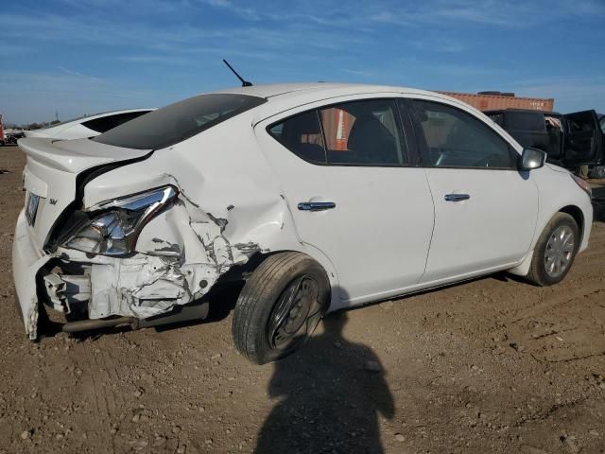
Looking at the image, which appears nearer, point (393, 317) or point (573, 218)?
point (393, 317)

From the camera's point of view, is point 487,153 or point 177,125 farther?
point 487,153

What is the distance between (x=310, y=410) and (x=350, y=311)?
4.05 ft

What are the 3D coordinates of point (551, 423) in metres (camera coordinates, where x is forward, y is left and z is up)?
(2.43, -1.29, -1.02)

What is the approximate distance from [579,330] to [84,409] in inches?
133

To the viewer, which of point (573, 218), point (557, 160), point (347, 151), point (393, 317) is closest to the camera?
point (347, 151)

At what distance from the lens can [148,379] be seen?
2686mm

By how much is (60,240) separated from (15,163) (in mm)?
15150

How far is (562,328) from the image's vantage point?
139 inches

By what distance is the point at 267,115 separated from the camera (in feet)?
8.96

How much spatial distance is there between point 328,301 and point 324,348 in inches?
15.1

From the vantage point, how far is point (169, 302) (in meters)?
2.37

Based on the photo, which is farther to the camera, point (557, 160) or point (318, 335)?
point (557, 160)

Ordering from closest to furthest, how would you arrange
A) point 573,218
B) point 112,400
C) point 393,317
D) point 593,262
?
1. point 112,400
2. point 393,317
3. point 573,218
4. point 593,262

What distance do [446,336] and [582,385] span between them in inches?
34.0

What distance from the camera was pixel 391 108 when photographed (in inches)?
127

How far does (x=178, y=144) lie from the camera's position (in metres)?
2.50

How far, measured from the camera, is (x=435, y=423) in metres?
2.41

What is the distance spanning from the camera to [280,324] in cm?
272

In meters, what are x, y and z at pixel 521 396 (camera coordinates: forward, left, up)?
(2.66, -1.24, -0.96)

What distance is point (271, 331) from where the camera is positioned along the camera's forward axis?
2674mm

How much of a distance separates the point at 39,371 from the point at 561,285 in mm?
4321

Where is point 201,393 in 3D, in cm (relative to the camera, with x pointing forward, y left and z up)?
(258, 55, -92)
